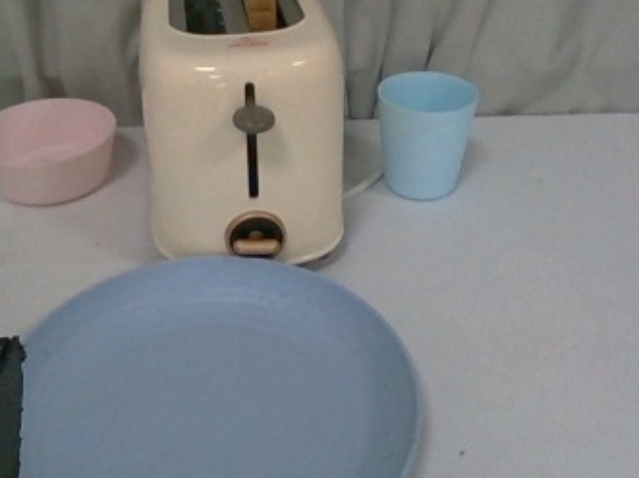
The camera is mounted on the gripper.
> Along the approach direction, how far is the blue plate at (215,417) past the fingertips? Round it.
22 cm
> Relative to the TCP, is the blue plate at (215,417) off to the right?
no
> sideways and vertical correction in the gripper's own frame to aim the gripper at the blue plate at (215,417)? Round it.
left: 2 cm, down: 26 cm
